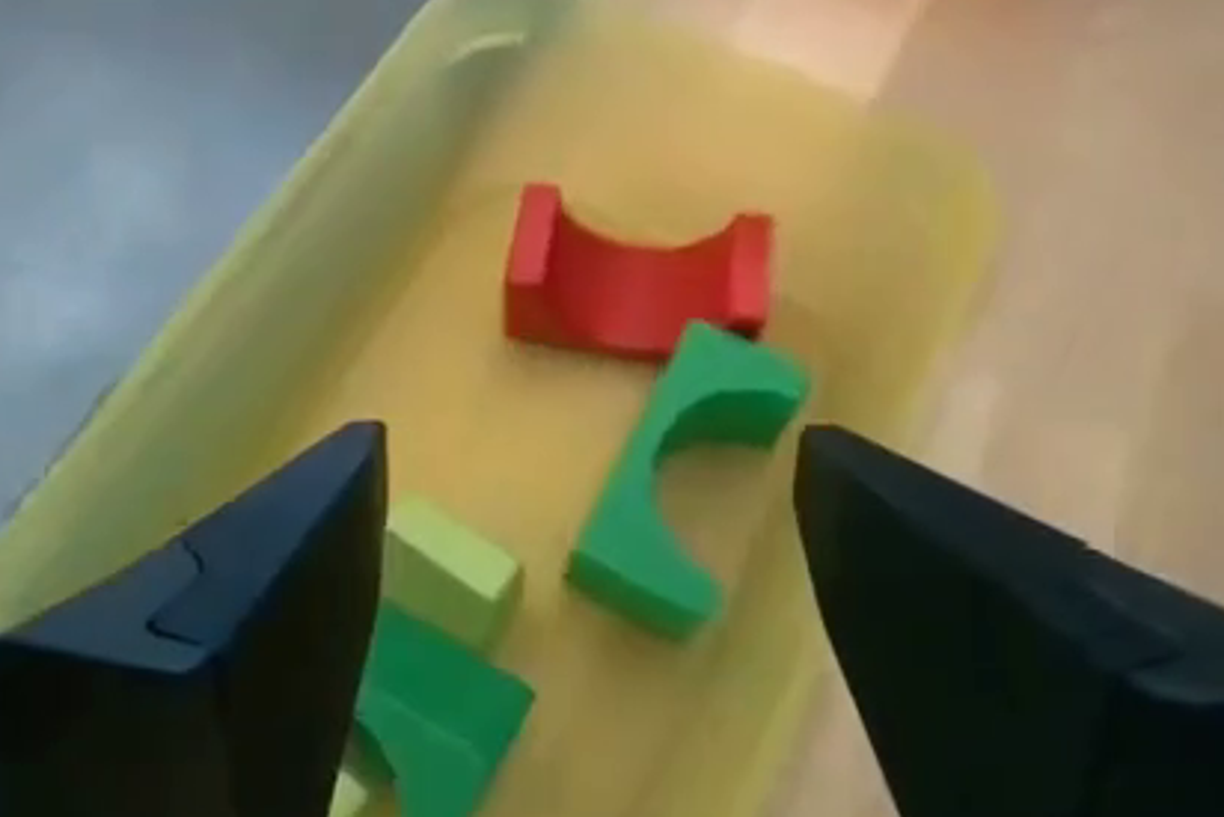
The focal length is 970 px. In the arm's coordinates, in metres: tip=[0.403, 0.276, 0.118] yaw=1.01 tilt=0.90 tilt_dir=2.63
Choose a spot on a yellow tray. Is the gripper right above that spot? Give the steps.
Yellow tray: pixel (874, 212)
Spot straight below the gripper: (559, 673)
Offset right in the image ≈ 0.071 m
Offset up in the image ≈ 0.087 m
Image right, in the arm's axes = (cos(yaw), sin(yaw)) = (cos(1.01), sin(1.01)) = (0.532, 0.847)
Image up, in the arm's axes = (-sin(yaw), cos(yaw)) = (-0.847, 0.532)
Move = offset right × image right + offset up × image up = 0.071 × (0.532, 0.847) + 0.087 × (-0.847, 0.532) = (-0.036, 0.106) m
Goal = tip + move = (0.403, 0.276) + (-0.036, 0.106) = (0.367, 0.382) m
Distance to move = √((-0.036)² + 0.106²) = 0.112 m
Lined up (within 0.02 m)? 0.112 ≥ 0.02, so no
